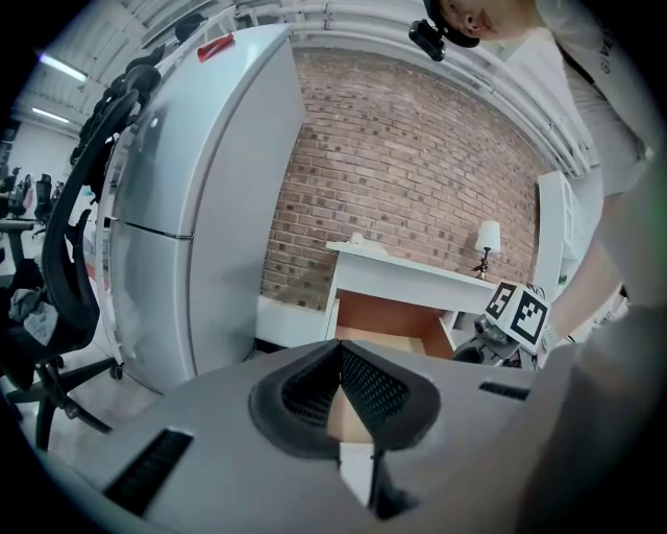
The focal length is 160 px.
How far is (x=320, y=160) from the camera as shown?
0.808m

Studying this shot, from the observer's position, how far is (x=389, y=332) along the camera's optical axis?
1.357 ft

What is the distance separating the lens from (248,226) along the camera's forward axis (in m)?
0.570

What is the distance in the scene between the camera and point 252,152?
1.434 ft

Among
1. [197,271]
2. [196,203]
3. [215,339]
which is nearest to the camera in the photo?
[196,203]

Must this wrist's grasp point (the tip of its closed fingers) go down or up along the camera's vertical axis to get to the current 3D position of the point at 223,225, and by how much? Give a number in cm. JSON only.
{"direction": "up", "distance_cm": 17.5}

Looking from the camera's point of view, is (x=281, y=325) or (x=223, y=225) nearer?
(x=223, y=225)

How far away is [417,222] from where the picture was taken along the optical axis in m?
0.843

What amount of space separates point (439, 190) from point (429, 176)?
102 millimetres

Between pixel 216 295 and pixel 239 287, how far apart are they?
0.484ft

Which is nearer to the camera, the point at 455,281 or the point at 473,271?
the point at 455,281

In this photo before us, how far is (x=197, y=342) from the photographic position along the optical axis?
1.205 ft

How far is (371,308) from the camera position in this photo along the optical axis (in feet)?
1.240

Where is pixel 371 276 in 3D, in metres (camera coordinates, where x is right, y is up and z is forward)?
(0.074, -0.025, 0.325)

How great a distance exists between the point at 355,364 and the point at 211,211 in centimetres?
48.7

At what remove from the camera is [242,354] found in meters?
0.712

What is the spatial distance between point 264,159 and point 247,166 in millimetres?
116

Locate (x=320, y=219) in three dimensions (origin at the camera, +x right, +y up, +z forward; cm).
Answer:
(-8.7, 25.0, 84.5)

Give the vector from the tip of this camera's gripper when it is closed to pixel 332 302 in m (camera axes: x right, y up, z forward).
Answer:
(-0.015, -0.030, 0.226)

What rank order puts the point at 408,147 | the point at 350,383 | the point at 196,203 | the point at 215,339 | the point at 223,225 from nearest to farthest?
the point at 350,383
the point at 196,203
the point at 223,225
the point at 215,339
the point at 408,147

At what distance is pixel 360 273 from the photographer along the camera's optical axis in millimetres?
326

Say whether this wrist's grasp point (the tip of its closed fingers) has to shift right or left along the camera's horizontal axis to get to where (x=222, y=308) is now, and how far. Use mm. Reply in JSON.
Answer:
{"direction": "left", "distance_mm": 428}

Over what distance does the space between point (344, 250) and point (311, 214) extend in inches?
25.42

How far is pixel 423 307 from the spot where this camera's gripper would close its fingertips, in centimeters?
32.6

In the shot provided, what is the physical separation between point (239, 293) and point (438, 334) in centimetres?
72.9

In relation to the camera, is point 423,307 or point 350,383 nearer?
point 350,383

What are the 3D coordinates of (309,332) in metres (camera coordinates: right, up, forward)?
(-0.166, -0.410, 0.906)
